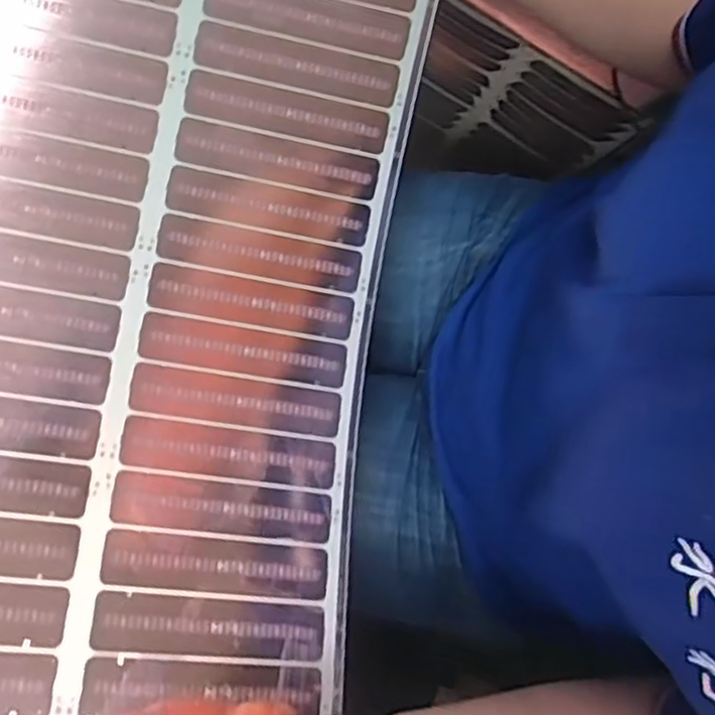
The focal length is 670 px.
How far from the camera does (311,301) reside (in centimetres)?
44.4

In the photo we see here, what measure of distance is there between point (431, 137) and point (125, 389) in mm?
622

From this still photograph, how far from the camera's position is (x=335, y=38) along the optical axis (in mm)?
414

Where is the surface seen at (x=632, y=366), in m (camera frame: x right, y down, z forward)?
(0.117, 0.000, 0.324)

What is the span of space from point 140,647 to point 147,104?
315mm

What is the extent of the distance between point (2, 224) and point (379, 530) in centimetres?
34.7

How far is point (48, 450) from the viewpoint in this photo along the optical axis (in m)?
0.38

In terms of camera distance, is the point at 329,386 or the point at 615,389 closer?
the point at 615,389

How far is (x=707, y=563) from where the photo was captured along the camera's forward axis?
0.921ft

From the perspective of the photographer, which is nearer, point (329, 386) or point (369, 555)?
point (329, 386)

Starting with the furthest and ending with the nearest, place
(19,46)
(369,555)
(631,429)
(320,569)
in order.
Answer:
1. (369,555)
2. (320,569)
3. (19,46)
4. (631,429)

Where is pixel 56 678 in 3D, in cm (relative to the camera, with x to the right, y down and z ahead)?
(-15.9, 16.4, 35.9)

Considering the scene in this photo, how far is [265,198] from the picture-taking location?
1.392 ft

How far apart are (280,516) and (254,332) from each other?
0.11m

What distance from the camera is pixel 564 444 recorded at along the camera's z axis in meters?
0.37

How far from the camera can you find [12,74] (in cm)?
35.9

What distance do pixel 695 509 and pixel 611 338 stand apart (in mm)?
83

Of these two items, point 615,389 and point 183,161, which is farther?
point 183,161

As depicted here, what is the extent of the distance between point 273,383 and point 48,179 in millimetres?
190

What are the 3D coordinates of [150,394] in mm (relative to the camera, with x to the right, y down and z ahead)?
(-128, 22, 404)

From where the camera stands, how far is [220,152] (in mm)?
410

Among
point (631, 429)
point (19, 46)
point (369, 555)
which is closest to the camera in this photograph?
point (631, 429)

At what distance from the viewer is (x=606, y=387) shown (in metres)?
0.34
